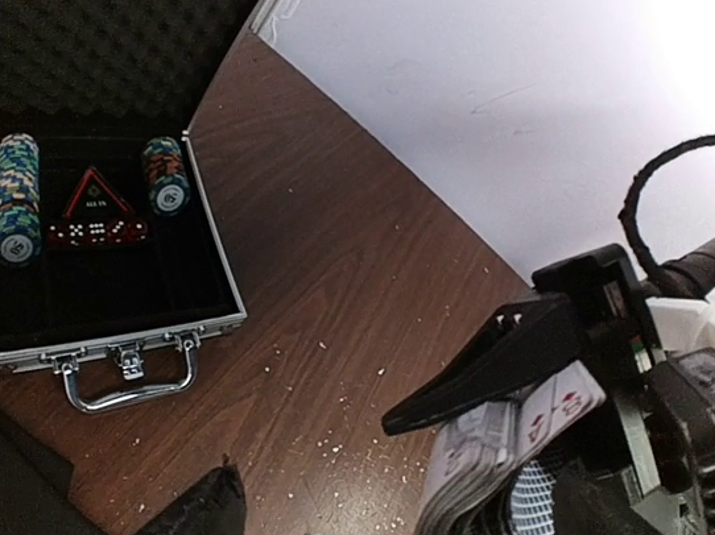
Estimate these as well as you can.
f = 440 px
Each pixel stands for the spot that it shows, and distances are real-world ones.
- dist pixel 46,37 to pixel 450,301: 53.1 centimetres
- measured distance pixel 194,164 to pixel 450,389: 35.1 centimetres
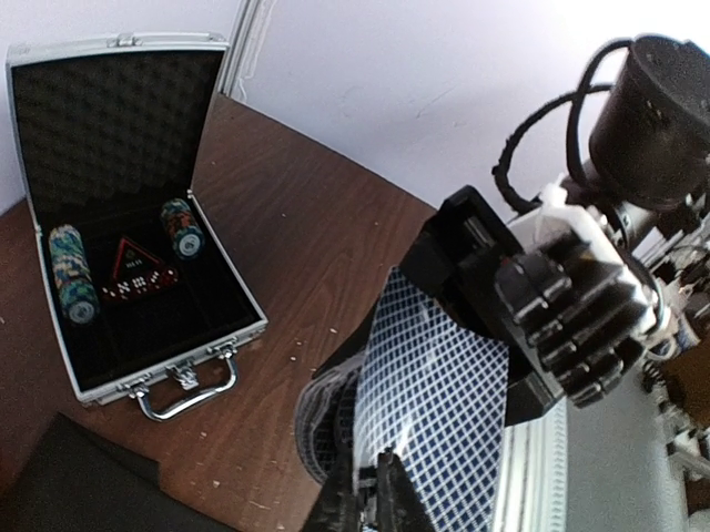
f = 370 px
- dist pixel 332,64 to pixel 641,61: 68.3 centimetres
- measured distance pixel 478,38 to pixel 198,407: 69.5 centimetres
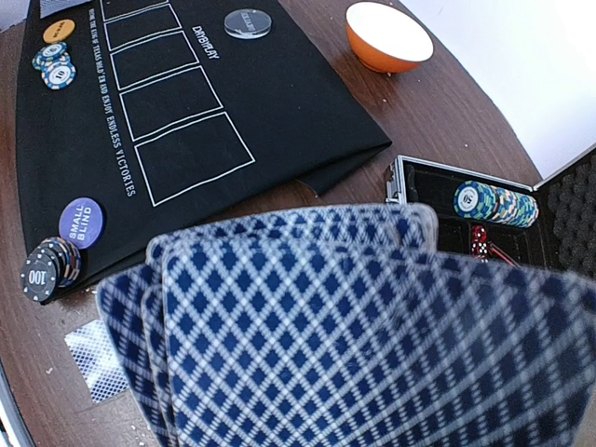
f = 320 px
- dist pixel 463,176 to pixel 220,133: 25.2 centimetres
- measured distance pixel 415,88 to pixel 572,251: 28.7 centimetres
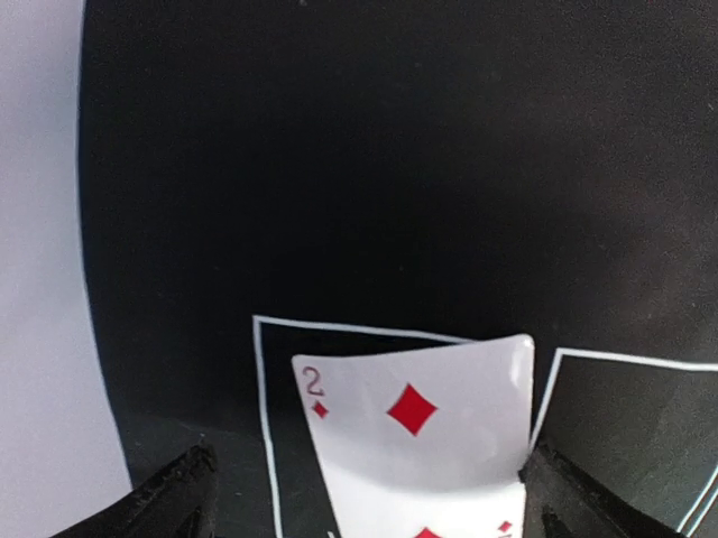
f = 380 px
- dist pixel 629,37 to pixel 168,340: 15.1 centimetres
- measured distance pixel 686,203 to pixel 377,89: 7.9 centimetres
